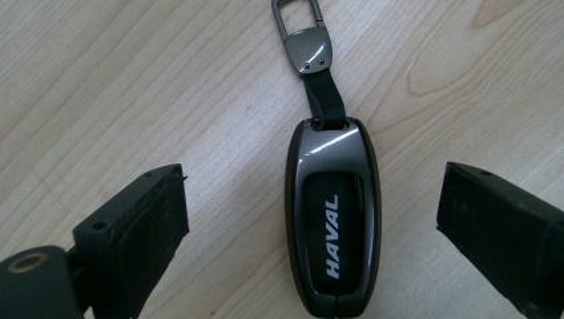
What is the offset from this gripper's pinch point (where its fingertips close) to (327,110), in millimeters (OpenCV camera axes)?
(10, -27, 11)

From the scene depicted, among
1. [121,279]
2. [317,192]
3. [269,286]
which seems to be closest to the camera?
[121,279]

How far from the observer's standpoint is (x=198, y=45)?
142mm

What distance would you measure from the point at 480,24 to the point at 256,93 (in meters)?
0.110

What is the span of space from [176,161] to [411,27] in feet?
0.428

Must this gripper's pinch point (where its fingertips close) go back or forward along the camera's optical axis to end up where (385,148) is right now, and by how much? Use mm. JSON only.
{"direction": "forward", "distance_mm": 24}

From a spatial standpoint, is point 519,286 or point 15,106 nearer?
point 519,286

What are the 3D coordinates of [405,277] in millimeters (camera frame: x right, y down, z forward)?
(59, 56, 135)

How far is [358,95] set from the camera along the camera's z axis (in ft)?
0.449

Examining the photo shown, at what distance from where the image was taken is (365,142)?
0.118m

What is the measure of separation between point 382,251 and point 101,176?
0.144m

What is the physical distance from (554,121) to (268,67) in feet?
0.441

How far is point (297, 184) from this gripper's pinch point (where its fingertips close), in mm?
9

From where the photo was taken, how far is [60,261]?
0.055 m

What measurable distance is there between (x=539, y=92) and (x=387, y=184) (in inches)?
3.17

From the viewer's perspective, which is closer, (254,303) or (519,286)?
(519,286)

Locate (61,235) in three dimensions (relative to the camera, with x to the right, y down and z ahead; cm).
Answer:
(-11.3, 4.0, 14.8)

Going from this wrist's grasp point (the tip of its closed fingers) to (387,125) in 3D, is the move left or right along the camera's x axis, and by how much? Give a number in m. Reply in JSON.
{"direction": "right", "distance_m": 0.040}

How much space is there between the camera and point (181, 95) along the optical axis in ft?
0.469

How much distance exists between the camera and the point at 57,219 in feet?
0.485

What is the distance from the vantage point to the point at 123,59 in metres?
0.145

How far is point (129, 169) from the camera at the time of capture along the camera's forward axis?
0.145 m

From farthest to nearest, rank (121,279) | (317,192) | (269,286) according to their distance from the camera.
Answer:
(269,286)
(317,192)
(121,279)

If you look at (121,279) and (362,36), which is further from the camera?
(362,36)

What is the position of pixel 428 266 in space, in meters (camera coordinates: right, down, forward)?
(0.070, 0.051, 0.134)

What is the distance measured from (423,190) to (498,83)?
6.1cm

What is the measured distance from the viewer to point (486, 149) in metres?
0.133
